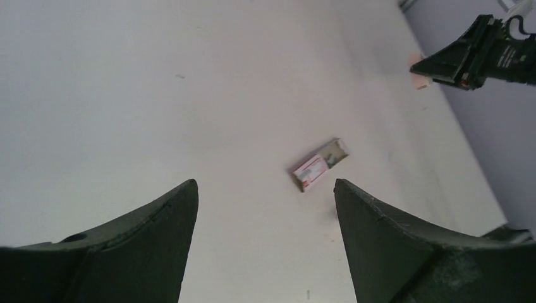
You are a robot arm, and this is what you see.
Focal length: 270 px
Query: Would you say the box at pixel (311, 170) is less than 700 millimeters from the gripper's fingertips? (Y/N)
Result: Y
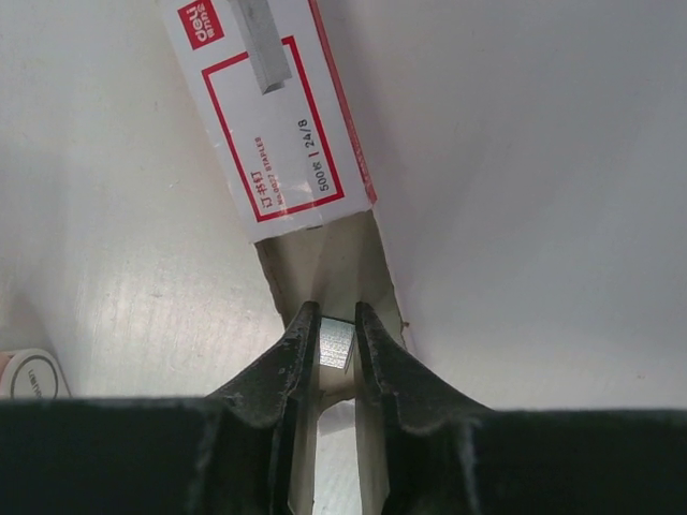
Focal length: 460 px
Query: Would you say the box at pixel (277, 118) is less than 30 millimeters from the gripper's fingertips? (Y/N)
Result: N
